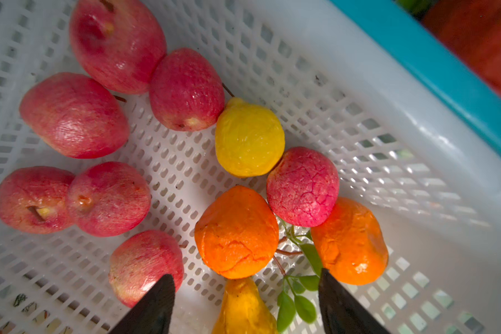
Query: Could you say whether the orange fruit at <236, 231> or the yellow pear-shaped fruit at <242, 309> is closer to the end effector tips?
Result: orange fruit
Query: Is the lemon positioned less than 8 in from the arm's fingertips? (Y/N)
Result: Y
